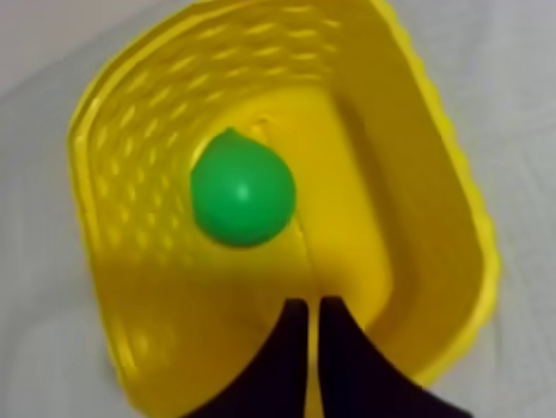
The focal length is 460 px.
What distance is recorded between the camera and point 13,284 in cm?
38.2

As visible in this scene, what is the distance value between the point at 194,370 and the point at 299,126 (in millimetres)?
185

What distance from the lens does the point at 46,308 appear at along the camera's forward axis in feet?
1.203

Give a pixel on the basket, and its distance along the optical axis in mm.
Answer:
[132, 127], 287 mm

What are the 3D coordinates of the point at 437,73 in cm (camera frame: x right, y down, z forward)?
(11.8, -10.1, 32.0)

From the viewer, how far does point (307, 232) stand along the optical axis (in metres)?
0.323

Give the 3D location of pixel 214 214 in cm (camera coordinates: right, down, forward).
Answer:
(-3.9, 0.4, 28.7)

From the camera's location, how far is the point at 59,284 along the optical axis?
36.7 centimetres

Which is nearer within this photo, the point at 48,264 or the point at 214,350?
the point at 214,350

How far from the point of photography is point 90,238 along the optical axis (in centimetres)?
23.6

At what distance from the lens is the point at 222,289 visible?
317mm

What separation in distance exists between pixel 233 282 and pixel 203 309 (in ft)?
0.114

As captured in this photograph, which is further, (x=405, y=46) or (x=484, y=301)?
(x=405, y=46)

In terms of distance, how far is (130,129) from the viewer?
28.6cm

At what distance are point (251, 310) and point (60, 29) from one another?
1.023ft

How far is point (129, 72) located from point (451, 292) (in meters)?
0.218

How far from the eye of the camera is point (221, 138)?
30.2 centimetres
